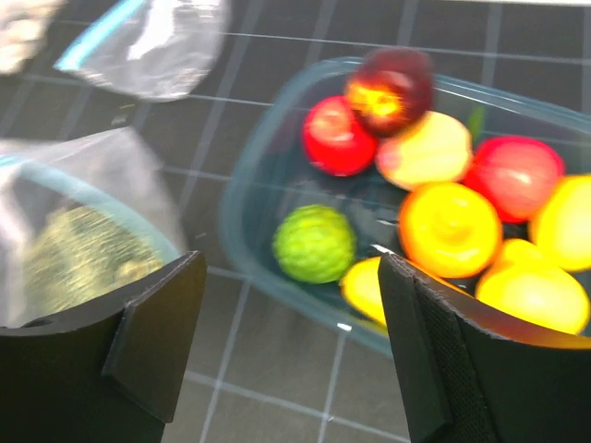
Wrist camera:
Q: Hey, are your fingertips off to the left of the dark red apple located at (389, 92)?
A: Yes
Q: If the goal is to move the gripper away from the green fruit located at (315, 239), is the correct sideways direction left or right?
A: Left
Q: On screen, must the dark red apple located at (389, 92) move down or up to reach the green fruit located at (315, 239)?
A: Down
